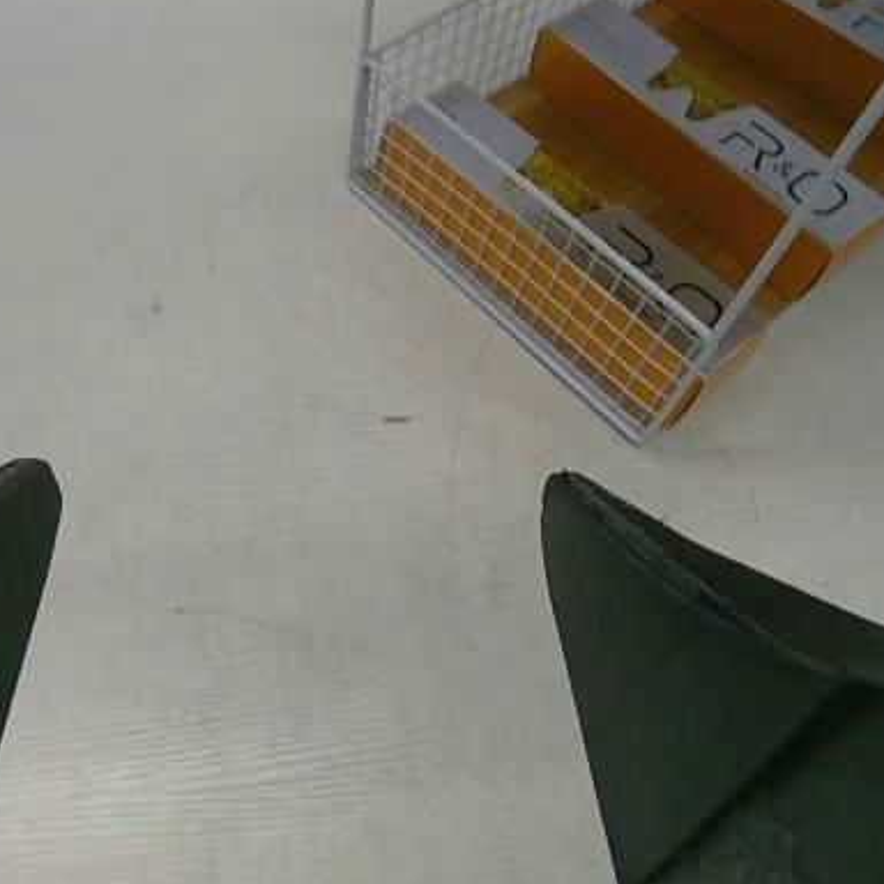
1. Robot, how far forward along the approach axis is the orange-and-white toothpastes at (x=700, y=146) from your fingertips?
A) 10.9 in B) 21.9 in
A
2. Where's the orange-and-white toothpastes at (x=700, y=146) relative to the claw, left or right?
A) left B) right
B
